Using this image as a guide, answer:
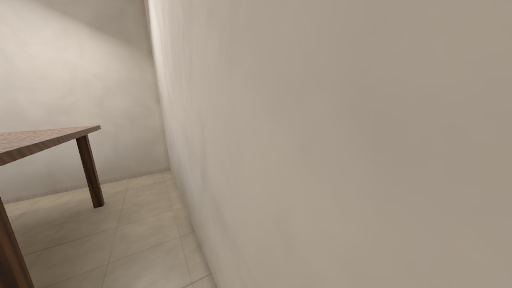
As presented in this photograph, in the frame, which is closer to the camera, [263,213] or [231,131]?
[263,213]

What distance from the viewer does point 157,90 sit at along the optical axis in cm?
242.5

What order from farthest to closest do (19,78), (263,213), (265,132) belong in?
(19,78)
(263,213)
(265,132)

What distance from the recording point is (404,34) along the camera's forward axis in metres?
0.13

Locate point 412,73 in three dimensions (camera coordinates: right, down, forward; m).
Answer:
(0.110, -0.050, 0.128)

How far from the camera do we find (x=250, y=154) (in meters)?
0.36

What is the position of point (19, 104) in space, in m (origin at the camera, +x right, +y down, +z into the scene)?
(-2.399, -0.401, 1.835)

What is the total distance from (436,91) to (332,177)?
0.372ft

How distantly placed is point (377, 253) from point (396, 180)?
76 mm

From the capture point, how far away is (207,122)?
1.960 feet

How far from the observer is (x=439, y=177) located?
0.405ft

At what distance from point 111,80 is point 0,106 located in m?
0.95

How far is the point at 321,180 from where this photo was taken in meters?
0.21

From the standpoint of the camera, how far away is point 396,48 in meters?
0.13

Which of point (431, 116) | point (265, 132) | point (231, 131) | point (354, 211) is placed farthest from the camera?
point (231, 131)

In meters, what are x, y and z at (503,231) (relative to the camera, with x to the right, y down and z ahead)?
(0.142, 0.050, 0.103)

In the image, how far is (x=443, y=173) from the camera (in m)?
0.12

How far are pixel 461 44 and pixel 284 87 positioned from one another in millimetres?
163

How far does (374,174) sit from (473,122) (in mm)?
71

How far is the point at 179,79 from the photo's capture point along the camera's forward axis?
0.92m

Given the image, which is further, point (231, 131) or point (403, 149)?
point (231, 131)

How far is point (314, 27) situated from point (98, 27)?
113.05 inches

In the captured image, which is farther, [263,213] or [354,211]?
[263,213]
